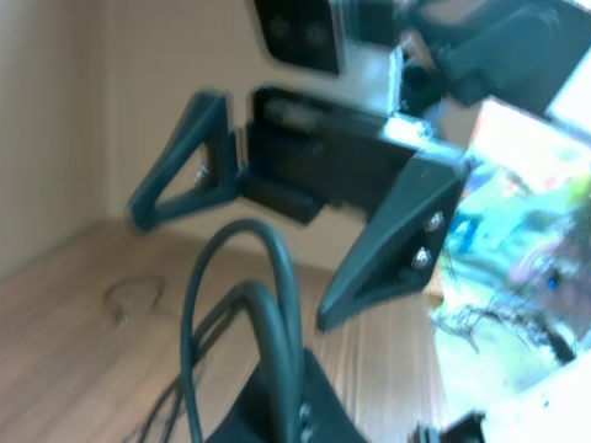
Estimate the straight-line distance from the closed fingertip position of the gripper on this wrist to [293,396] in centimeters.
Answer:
2.7

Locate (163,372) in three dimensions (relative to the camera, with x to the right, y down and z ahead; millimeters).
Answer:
(-197, 225, 590)

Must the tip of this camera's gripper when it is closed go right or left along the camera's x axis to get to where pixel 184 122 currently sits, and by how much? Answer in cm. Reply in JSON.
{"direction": "left", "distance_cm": 5.3}

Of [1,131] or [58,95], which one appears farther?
[58,95]

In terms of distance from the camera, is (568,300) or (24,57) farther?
(568,300)

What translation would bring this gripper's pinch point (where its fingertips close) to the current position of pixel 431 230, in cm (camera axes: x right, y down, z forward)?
(5.8, -3.0, 7.2)

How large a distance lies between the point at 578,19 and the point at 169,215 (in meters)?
0.240

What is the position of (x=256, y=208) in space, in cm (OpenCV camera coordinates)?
(-9.0, -3.0, 93.2)

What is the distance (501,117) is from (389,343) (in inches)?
76.29

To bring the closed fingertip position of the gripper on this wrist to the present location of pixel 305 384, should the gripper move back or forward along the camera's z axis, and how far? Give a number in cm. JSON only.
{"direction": "back", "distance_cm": 2.4}

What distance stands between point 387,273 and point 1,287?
2.536 ft

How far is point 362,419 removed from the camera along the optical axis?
1.891 feet

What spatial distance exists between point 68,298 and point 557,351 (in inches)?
98.26

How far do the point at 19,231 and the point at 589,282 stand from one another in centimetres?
271.9

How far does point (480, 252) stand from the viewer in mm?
2554

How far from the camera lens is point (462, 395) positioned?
183.7cm

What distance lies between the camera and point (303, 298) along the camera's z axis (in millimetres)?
821

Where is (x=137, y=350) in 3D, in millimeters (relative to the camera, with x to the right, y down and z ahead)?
(-247, 201, 619)

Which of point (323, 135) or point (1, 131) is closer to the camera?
point (323, 135)

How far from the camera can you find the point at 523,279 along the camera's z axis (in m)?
2.507

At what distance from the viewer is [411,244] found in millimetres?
172

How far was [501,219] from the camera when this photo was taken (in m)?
2.449

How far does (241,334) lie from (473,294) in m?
2.308

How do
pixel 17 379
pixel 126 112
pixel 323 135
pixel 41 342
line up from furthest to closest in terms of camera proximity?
pixel 126 112, pixel 41 342, pixel 17 379, pixel 323 135

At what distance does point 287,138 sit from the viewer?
0.212m

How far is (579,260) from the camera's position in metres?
2.317

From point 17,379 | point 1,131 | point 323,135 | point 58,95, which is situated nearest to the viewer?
point 323,135
